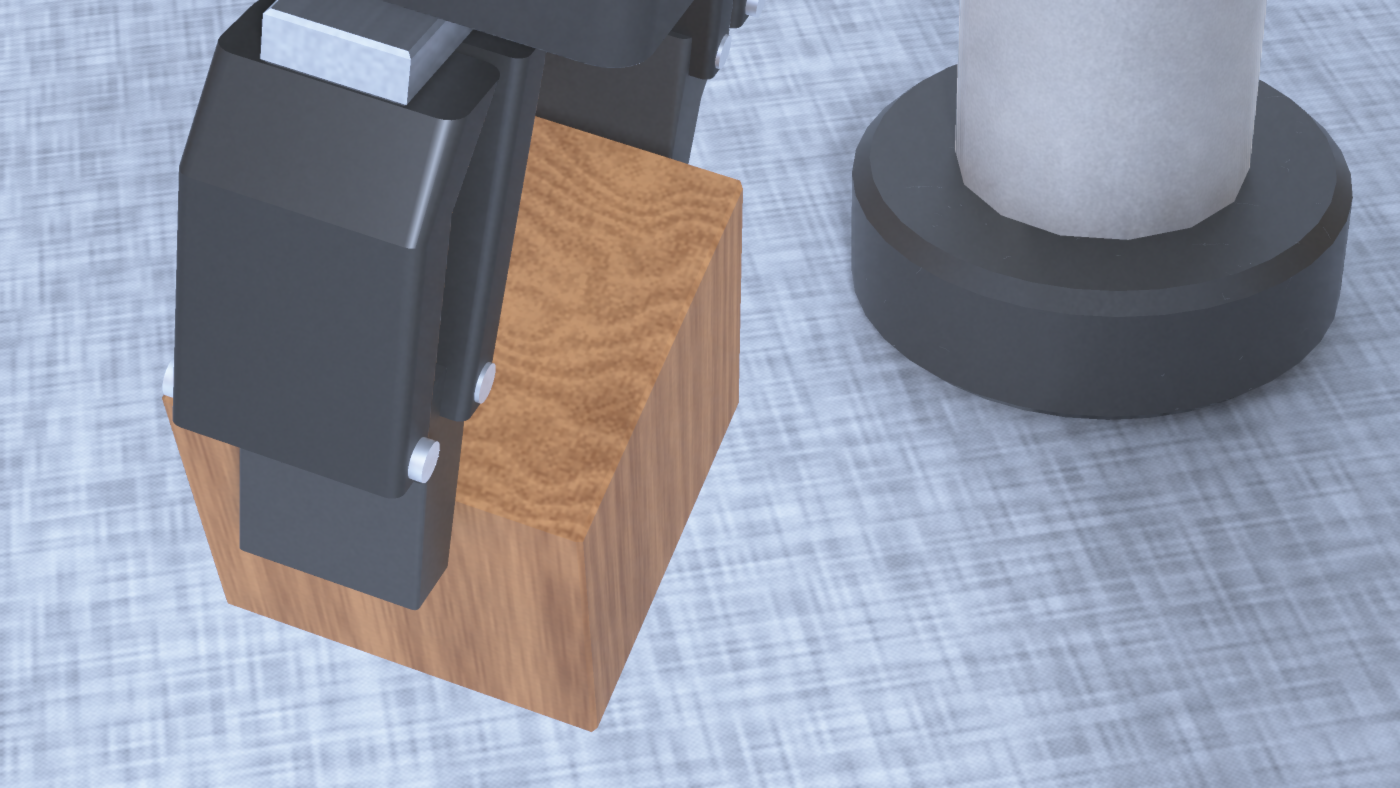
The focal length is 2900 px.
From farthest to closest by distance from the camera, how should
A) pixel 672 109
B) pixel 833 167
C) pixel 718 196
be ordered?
pixel 833 167 → pixel 672 109 → pixel 718 196

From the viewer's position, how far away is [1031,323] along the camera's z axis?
0.63 meters

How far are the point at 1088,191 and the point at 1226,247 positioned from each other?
33 mm

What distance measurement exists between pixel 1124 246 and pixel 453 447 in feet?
1.14

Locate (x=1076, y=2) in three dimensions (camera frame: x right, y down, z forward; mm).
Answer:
(79, -82, 608)

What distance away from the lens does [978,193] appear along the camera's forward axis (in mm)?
657

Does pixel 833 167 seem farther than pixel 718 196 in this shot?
Yes

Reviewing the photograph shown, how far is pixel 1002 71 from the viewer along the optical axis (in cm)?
63.0

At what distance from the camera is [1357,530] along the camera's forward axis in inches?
24.18

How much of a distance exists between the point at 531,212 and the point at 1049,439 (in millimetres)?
314

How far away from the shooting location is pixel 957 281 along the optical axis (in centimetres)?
63.6

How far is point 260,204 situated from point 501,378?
0.06m

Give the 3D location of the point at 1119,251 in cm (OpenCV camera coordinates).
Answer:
(9.2, -3.1, 63.8)

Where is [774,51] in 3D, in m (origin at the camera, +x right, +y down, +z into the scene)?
(0.020, -0.092, 0.780)

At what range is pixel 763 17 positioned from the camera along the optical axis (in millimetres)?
794

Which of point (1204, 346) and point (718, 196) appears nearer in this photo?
point (718, 196)

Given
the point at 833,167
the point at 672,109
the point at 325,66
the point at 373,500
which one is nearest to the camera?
the point at 325,66

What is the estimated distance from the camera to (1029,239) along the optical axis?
64.3 cm

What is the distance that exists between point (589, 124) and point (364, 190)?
4.02 inches

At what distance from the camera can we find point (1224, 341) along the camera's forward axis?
0.64m

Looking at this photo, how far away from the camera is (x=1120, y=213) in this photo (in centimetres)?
63.8

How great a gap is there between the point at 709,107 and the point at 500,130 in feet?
1.55
